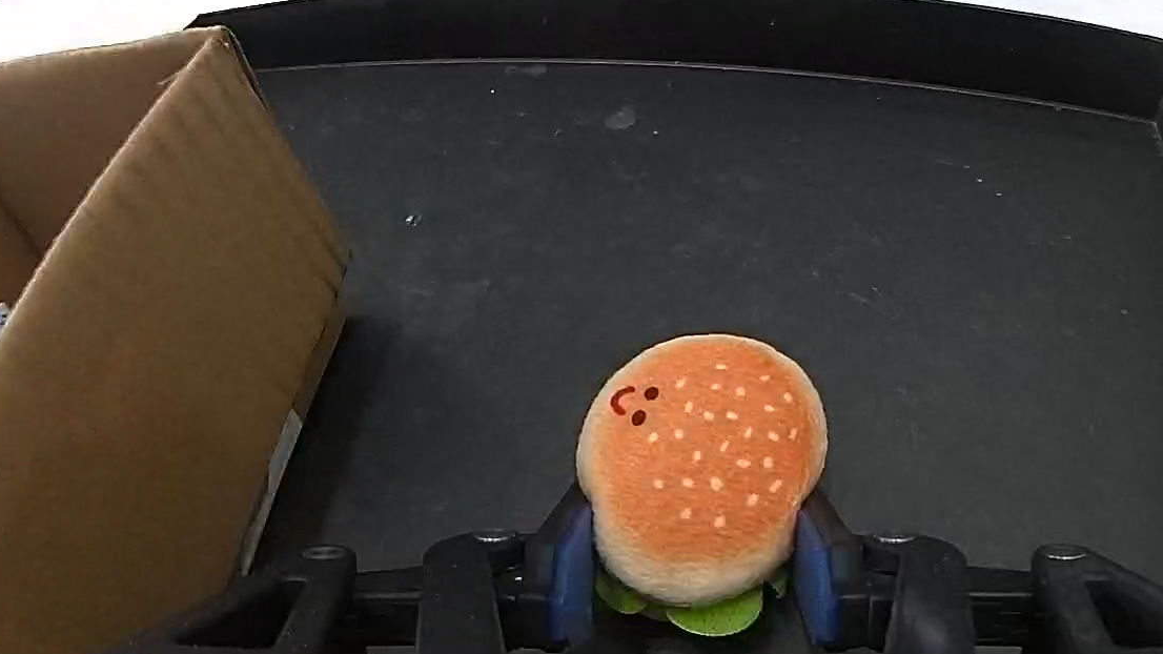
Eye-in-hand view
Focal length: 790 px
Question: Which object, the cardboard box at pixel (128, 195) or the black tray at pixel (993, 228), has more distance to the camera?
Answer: the black tray

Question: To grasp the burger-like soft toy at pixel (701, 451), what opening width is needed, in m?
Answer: around 0.038m

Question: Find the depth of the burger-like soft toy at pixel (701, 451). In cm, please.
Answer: around 12.2cm

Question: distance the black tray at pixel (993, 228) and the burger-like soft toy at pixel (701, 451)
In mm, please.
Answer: around 132mm

